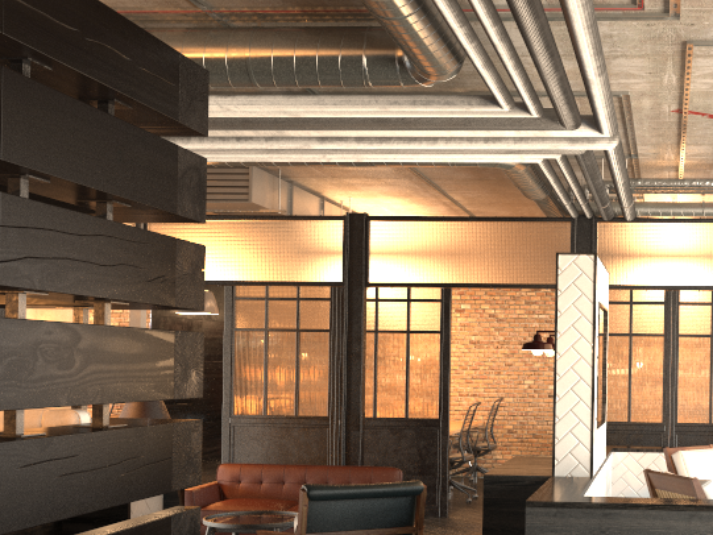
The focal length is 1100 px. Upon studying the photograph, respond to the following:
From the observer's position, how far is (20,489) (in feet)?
12.3

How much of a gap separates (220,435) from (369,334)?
7.35m

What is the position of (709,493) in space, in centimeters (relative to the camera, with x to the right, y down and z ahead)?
(177, 113, 526)

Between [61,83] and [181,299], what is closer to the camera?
[61,83]

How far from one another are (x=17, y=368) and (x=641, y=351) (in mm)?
7245

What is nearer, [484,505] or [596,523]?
[596,523]

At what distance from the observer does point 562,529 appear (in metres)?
4.95

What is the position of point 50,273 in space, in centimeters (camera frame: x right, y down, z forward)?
(-98, 3, 397)

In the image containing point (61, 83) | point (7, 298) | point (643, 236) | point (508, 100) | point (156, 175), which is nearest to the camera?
point (7, 298)

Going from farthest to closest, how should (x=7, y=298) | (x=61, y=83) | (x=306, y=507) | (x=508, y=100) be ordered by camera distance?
(x=306, y=507) → (x=508, y=100) → (x=61, y=83) → (x=7, y=298)

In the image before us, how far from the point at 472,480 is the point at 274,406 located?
365 cm

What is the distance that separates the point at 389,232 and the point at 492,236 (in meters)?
0.89

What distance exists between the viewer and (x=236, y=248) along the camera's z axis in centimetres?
1004

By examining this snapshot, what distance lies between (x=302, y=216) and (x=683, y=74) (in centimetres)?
452

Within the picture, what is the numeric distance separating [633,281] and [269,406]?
152 inches

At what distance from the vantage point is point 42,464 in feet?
12.8

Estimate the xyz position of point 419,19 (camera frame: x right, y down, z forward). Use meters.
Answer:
(0.25, -0.95, 4.34)

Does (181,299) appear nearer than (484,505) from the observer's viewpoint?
Yes

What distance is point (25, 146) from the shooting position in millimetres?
3855

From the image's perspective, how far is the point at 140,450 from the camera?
178 inches

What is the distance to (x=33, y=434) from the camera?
157 inches

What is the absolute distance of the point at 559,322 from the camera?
6.20 metres

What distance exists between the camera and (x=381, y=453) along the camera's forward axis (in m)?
10.6
